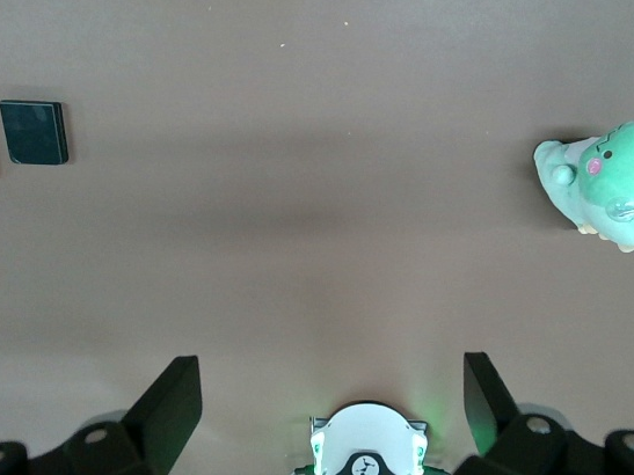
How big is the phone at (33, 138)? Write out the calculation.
True span ≈ 8.4 cm
Endpoints: (33, 101), (33, 163)
Span in pixels = 163 − 101 = 62 px
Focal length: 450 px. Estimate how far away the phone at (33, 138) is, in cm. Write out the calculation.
Distance = focal length × true span ÷ span in pixels = 450 × 8.4 ÷ 62 = 61.0 cm
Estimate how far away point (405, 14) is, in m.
0.541
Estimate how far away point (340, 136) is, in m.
0.588
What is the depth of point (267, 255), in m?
0.643
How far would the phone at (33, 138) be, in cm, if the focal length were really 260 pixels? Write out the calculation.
Distance = focal length × true span ÷ span in pixels = 260 × 8.4 ÷ 62 = 35.2 cm
